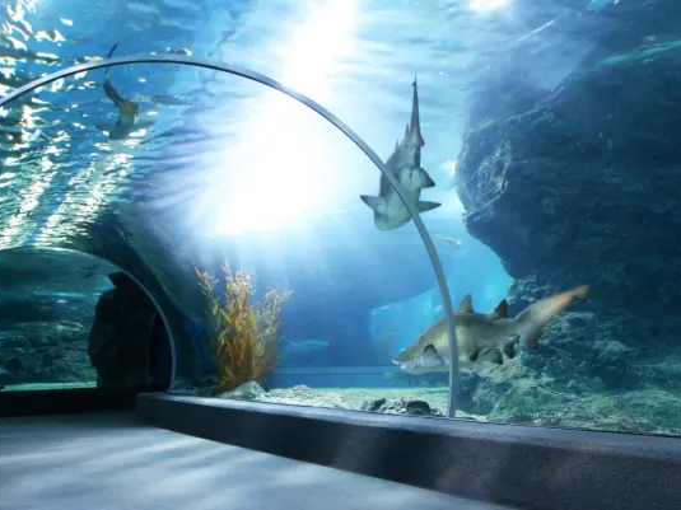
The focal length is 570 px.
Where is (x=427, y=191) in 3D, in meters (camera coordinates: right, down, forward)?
(3.85, -2.83, 25.31)

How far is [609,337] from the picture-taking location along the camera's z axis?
12246 millimetres

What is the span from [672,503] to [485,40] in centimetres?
1196

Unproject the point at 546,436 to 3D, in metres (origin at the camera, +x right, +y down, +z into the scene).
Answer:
(0.94, 0.83, 2.59)

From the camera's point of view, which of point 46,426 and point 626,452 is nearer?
point 626,452

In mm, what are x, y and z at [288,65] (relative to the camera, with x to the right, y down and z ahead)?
(-819, -2985, 9012)

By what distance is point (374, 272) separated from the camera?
41550 mm

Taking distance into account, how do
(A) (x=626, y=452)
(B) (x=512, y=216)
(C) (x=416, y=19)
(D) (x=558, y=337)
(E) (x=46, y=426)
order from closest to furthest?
(A) (x=626, y=452), (E) (x=46, y=426), (C) (x=416, y=19), (D) (x=558, y=337), (B) (x=512, y=216)

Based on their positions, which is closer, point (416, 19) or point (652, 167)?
point (416, 19)

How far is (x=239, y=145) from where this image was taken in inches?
346

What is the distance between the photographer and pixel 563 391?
11554mm

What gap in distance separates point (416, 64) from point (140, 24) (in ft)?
23.1

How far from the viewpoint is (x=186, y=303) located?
987 cm

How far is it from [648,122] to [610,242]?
11.1 ft

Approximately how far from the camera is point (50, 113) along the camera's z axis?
705 cm

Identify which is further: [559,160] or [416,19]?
[559,160]

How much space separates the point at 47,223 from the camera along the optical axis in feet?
34.1

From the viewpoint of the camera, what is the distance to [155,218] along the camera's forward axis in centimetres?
961

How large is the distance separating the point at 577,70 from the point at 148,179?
455 inches

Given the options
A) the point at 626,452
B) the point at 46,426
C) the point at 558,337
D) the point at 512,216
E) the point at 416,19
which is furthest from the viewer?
the point at 512,216

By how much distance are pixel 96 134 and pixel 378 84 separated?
657 cm

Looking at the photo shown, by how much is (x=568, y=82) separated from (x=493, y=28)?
13.1ft

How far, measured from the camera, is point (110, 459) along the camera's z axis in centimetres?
451
